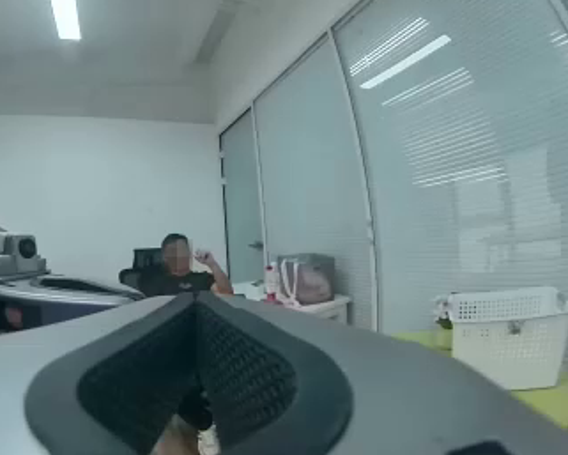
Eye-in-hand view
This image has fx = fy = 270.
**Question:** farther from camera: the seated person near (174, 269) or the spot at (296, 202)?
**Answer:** The spot at (296, 202).

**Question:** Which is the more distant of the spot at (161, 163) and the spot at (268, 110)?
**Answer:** The spot at (161, 163).

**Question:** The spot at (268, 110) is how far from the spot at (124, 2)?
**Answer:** 1.91 m.

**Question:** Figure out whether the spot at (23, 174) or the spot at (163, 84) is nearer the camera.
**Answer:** The spot at (23, 174).

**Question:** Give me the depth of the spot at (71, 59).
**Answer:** 2.10 m.

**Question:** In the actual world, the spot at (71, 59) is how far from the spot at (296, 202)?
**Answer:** 3.14 m.

